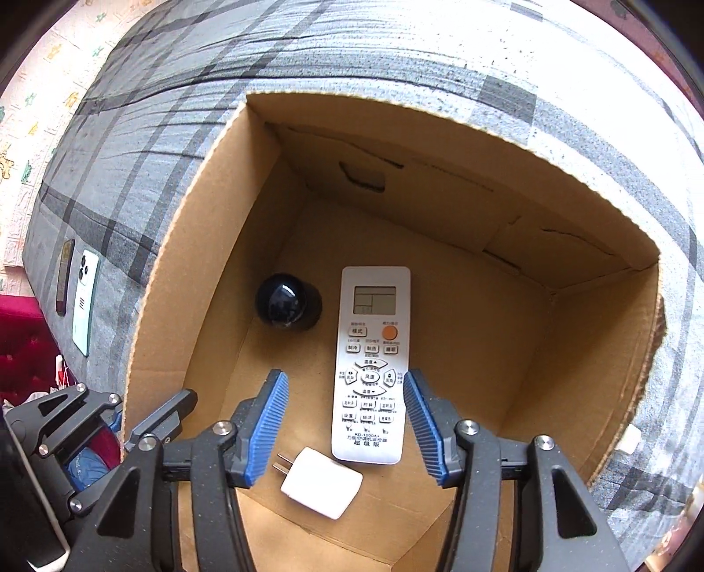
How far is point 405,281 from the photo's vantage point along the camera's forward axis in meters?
0.18

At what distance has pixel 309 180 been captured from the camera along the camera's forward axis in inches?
7.06

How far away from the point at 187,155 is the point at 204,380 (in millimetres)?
263

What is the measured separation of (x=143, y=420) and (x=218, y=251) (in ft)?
0.38

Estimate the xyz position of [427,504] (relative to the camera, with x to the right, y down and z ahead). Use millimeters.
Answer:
(66, 163, 170)

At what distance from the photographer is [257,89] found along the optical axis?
23.8cm

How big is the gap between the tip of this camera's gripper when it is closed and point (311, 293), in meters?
0.07

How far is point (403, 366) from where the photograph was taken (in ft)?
0.55

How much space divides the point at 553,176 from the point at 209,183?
0.15m

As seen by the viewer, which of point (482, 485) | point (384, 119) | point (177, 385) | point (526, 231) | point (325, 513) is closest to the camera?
point (482, 485)

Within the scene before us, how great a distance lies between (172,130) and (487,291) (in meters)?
0.43

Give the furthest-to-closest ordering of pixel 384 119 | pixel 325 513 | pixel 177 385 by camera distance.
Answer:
pixel 325 513, pixel 177 385, pixel 384 119

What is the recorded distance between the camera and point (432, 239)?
18.5cm

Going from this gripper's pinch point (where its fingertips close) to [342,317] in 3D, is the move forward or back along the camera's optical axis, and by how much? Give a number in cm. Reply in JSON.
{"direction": "forward", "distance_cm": 5.1}

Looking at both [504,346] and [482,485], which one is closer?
[482,485]

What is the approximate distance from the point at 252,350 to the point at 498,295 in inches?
7.65

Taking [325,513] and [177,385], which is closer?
[177,385]

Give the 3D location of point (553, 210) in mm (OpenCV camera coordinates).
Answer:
(91, -41, 88)

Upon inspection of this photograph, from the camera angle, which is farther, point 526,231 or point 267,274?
point 267,274

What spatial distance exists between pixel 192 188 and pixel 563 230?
0.582ft

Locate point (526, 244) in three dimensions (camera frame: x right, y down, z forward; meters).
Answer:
(0.104, -0.035, 0.129)

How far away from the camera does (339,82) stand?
0.699 ft

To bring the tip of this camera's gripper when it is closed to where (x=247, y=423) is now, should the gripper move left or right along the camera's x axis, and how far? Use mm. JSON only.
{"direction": "left", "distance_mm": 35}

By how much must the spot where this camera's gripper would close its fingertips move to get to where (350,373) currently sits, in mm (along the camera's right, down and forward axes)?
(1, 7, 41)

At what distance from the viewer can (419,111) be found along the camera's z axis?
0.263ft

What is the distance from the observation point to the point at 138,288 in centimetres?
24.8

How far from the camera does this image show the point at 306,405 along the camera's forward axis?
0.648ft
